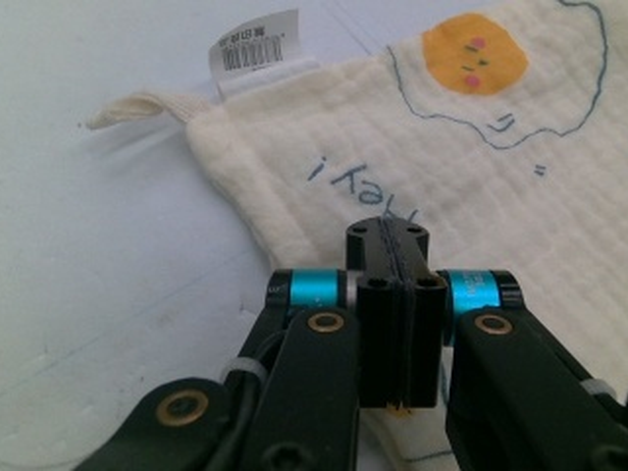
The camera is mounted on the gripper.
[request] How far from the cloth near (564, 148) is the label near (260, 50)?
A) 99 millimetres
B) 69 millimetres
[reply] A) 99 millimetres
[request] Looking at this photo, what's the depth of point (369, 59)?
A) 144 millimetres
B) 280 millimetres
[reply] A) 144 millimetres
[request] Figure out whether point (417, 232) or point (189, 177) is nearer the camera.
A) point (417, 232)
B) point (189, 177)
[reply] A) point (417, 232)
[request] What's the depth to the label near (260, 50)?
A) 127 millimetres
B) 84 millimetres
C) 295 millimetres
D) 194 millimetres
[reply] A) 127 millimetres
